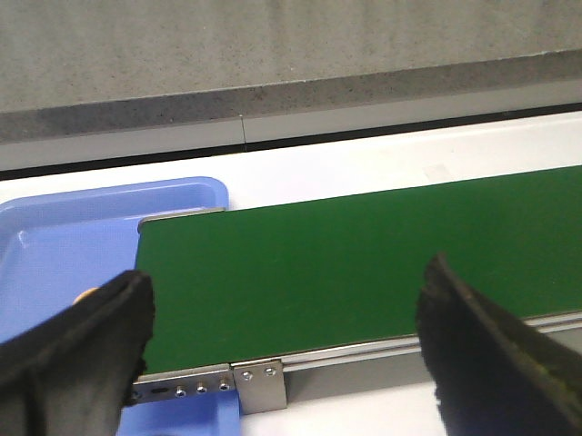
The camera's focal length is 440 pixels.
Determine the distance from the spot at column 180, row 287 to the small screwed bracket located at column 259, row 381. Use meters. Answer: The distance is about 0.095m.
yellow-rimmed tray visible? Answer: Nope.
